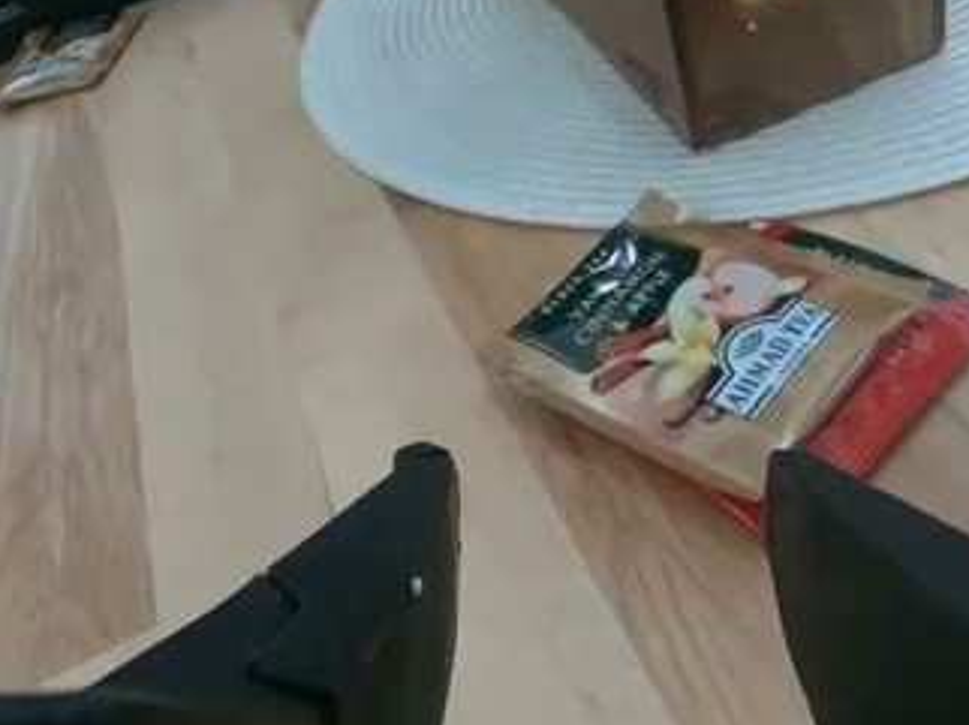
What is the fingertip distance to the wooden tray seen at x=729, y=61?
(A) 13.2 inches
(B) 7.1 inches
(B) 7.1 inches

